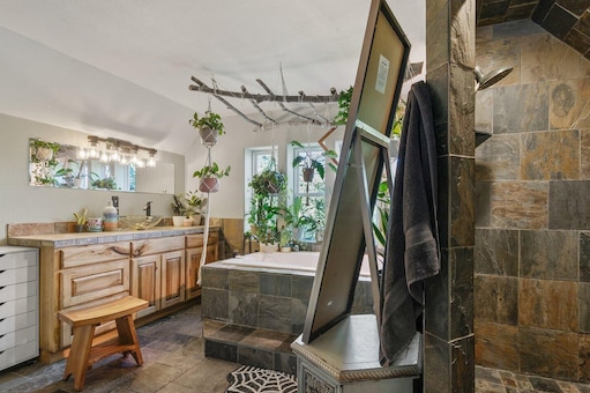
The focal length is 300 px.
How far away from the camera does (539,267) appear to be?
71.1 inches

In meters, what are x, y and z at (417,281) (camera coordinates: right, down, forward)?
(0.45, 0.31, 1.04)

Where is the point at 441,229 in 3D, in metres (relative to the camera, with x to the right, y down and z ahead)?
(0.53, 0.12, 1.03)

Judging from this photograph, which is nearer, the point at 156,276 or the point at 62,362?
the point at 62,362

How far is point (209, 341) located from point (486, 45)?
3003mm

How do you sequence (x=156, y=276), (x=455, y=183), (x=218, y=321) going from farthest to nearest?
(x=156, y=276) > (x=218, y=321) > (x=455, y=183)

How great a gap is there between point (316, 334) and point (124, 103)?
333 centimetres

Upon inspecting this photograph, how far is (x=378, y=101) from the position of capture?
141cm

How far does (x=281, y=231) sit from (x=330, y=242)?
2461 millimetres

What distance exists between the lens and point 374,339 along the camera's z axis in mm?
1417

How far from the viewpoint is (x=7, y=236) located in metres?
2.82

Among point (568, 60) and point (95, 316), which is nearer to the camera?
point (568, 60)

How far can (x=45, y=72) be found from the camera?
2829 millimetres

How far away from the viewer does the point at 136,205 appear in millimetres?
3963

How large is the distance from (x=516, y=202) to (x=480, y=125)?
1.89 ft

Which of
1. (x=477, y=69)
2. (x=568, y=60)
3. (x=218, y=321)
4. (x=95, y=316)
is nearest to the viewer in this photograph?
(x=477, y=69)

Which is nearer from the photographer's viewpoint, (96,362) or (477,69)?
(477,69)

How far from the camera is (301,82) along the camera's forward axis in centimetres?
321

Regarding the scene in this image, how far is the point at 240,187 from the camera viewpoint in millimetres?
4341

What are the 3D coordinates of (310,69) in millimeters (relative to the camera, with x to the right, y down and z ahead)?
(159, -1206, 2914)

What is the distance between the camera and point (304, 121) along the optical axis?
3824 mm

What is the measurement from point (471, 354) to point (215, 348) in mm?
2011

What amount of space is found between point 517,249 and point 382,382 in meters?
1.38
